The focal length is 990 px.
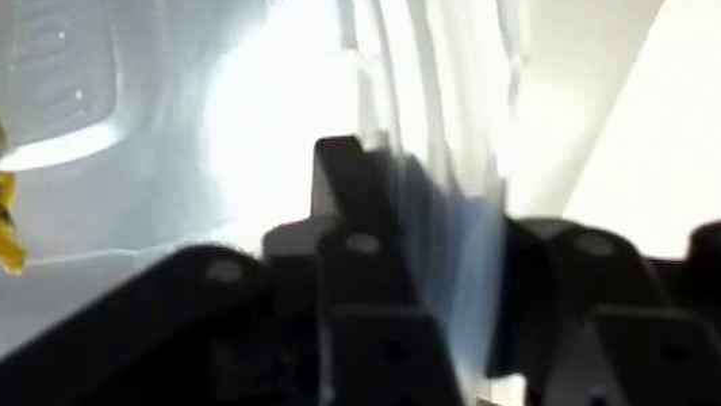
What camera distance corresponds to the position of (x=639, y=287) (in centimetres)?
12.6

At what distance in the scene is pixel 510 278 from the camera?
0.13m

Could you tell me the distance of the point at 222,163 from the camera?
205 millimetres

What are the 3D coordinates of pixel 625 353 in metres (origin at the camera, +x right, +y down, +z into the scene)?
(0.025, 0.014, 0.104)

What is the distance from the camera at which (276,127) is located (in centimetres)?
19.6

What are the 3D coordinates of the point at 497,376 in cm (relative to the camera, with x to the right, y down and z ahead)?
(1.8, 2.3, 14.0)

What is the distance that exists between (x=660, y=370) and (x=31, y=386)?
2.40 inches

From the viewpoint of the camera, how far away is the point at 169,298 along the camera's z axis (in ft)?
0.37

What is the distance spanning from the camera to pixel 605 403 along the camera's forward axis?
100 mm

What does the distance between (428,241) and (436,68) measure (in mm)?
26

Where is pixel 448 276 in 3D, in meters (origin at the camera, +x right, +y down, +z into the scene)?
(0.012, 0.010, 0.143)

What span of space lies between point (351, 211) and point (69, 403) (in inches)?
2.22

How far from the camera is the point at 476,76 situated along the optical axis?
137mm

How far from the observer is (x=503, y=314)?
0.12 meters

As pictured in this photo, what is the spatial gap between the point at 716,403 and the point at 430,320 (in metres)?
0.03

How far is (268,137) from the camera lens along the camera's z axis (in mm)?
198
